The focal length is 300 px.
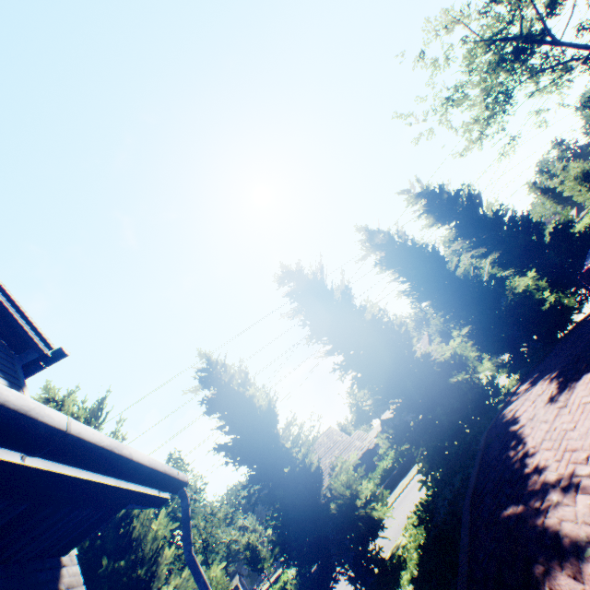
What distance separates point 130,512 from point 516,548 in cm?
986

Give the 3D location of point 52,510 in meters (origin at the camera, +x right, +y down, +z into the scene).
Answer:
(-2.23, 1.98, 2.71)

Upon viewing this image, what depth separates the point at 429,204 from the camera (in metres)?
18.2

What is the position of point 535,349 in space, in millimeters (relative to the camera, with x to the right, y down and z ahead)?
(9635, 2201, 11836)

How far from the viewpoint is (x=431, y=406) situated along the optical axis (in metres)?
10.3

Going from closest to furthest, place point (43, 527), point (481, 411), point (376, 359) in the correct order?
point (43, 527) < point (481, 411) < point (376, 359)

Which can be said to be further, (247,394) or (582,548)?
(247,394)

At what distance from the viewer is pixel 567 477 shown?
3506 mm

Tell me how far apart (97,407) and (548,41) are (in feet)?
127

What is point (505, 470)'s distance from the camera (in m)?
5.03

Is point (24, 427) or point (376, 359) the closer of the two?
point (24, 427)

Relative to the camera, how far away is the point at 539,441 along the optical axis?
482cm

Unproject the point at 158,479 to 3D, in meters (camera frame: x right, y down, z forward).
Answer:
(-1.49, 2.02, 3.22)

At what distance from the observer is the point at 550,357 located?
9500 millimetres

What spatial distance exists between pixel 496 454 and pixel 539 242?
14.3 m

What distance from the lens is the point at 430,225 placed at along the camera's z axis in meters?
18.7

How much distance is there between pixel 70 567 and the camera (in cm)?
342

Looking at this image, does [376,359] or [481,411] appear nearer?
[481,411]

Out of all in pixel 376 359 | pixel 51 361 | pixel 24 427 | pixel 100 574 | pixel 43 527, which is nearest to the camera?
pixel 24 427

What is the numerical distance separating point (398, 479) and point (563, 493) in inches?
998

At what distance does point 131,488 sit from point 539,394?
26.1ft

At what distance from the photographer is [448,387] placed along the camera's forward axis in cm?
1019

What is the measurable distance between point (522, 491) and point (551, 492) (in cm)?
67
